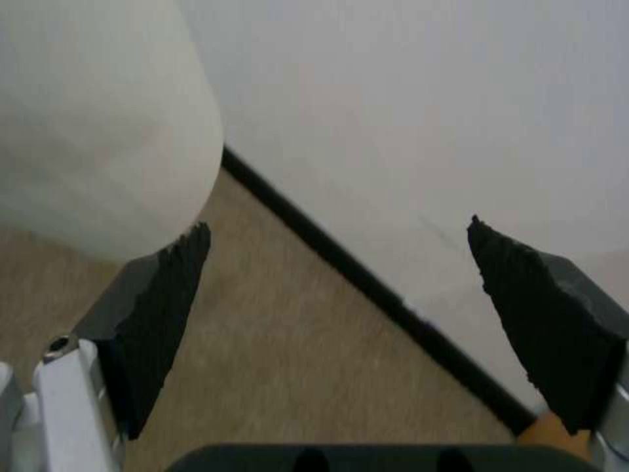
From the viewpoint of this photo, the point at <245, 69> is 70 centimeters away.
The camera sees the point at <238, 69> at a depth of 71 centimeters.
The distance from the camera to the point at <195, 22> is 73 centimeters.
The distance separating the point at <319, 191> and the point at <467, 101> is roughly 32 centimeters.
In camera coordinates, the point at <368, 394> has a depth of 60 centimeters.
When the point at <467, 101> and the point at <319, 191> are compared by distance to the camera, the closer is the point at <467, 101>.
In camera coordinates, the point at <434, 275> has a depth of 62 centimeters.
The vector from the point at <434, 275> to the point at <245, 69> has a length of 51 centimeters.
